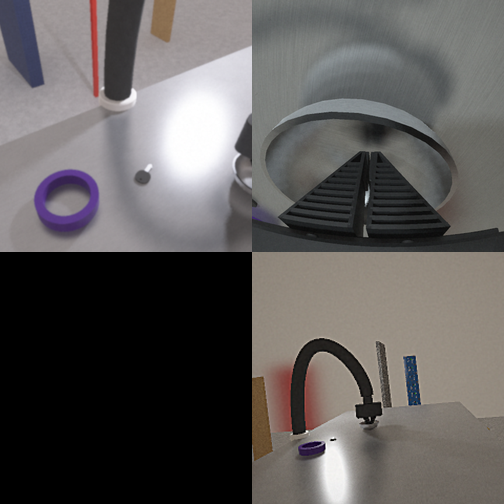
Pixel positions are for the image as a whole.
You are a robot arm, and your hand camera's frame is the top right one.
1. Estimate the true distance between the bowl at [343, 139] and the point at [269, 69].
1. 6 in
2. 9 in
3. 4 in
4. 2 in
4.
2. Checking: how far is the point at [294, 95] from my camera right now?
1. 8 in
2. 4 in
2.
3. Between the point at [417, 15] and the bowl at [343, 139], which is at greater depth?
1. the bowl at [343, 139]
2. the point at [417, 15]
1.
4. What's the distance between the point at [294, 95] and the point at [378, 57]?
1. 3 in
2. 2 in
2.
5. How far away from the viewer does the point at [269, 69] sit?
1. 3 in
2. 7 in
1.
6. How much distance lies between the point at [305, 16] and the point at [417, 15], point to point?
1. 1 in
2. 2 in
2.
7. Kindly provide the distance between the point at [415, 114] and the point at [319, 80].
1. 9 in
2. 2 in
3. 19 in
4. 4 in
2.
